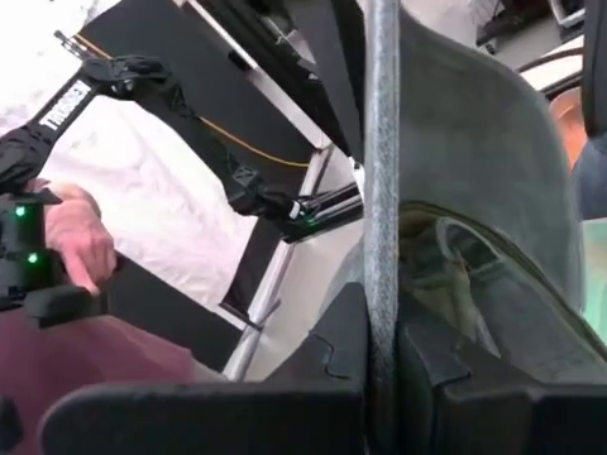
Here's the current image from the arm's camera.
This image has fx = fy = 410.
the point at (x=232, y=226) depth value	2.5 m
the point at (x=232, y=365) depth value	2.2 m
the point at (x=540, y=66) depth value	0.6 m
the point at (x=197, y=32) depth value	3.0 m
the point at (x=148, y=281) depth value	2.1 m
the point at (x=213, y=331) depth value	2.2 m
